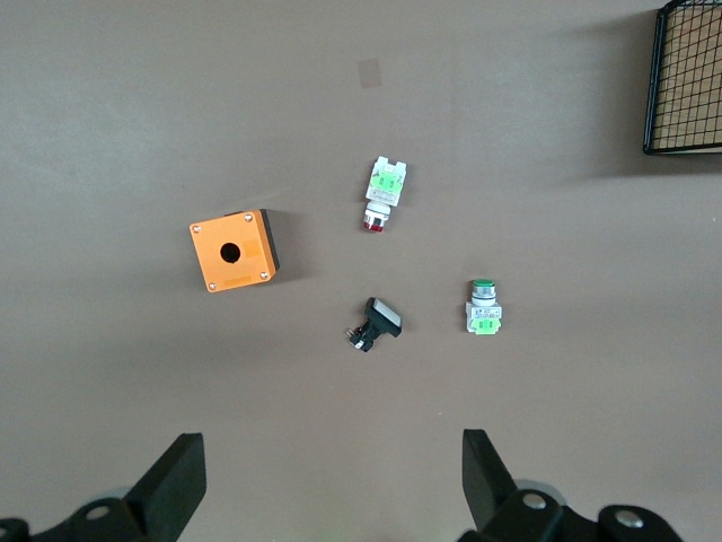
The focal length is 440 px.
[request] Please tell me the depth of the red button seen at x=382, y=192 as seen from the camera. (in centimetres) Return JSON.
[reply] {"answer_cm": 49.5}
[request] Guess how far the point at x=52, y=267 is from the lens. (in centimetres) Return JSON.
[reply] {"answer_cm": 53.2}
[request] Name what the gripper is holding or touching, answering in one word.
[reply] Nothing
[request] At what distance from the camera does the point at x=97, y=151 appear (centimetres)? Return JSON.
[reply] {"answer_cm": 50.4}
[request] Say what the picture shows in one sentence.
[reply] The picture shows an open gripper over a grey surface with an orange box, a few small electrical-looking parts and the corner of a black wire basket.
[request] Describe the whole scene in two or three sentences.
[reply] Several small parts are spread out on a plain grey surface: an orange box with a round hole, two white and green components, and a small black part with a light grey face. Part of a black wire mesh basket is visible in the top right corner. Two dark gripper fingers reach in from the bottom edge.
